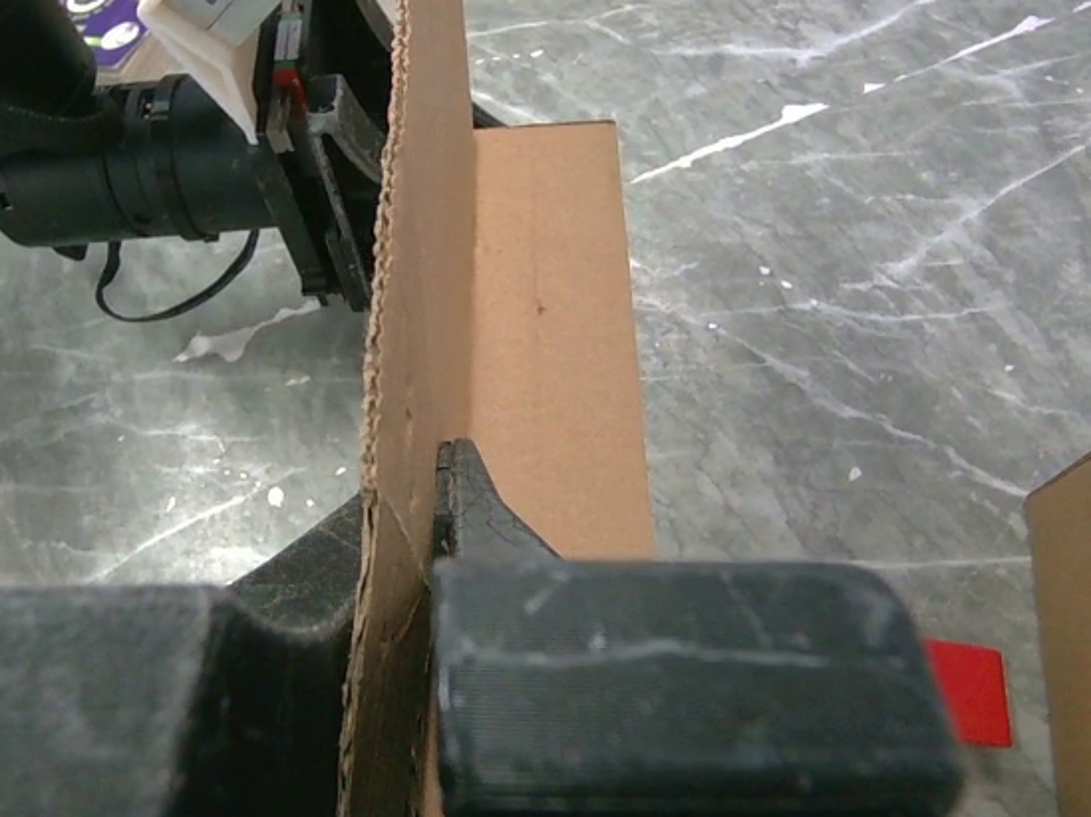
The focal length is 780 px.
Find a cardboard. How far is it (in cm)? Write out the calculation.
Pixel: (1058, 509)
Edges: (1058, 478), (1058, 798)
Size in the image = 798 - 478 = 320 px
Actual size ≈ 9.7 cm
Distance from the camera = focal length × actual size / size in the image = 780 × 9.7 / 320 = 23.6 cm
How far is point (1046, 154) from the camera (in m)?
0.338
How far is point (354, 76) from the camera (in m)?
0.290
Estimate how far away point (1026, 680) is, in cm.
25.0
